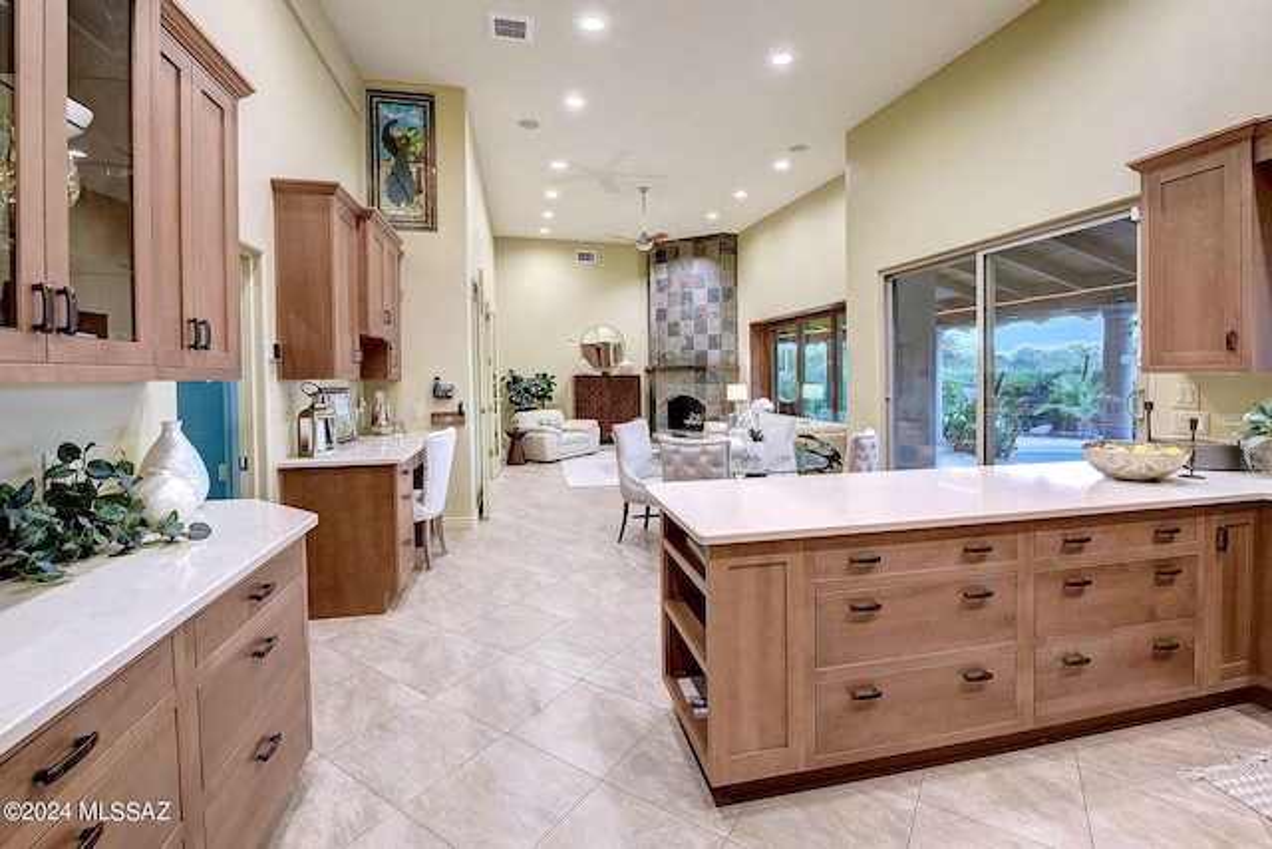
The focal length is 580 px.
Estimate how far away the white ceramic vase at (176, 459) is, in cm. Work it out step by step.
Endpoints: (141, 462), (210, 494)
Actual size ~ 24.0 cm
Size in pixels = sqrt((210 - 141)**2 + (494 - 462)**2) = 76 px
Depth = focal length * actual size / size in pixels = 580 * 24.0 / 76 = 183.2 cm
